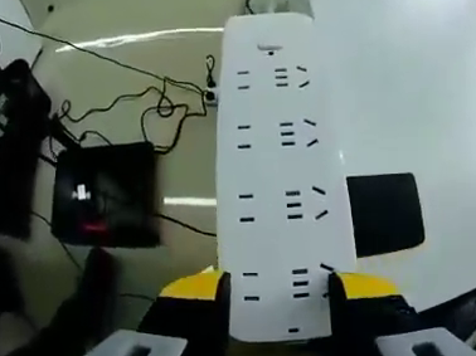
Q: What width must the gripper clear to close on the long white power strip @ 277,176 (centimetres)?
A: Approximately 7.0 centimetres
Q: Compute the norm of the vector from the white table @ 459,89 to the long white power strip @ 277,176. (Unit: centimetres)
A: Approximately 20.9 centimetres
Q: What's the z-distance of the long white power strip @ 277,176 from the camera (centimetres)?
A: Approximately 14.4 centimetres
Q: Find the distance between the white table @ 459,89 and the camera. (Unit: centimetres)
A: Approximately 21.3 centimetres
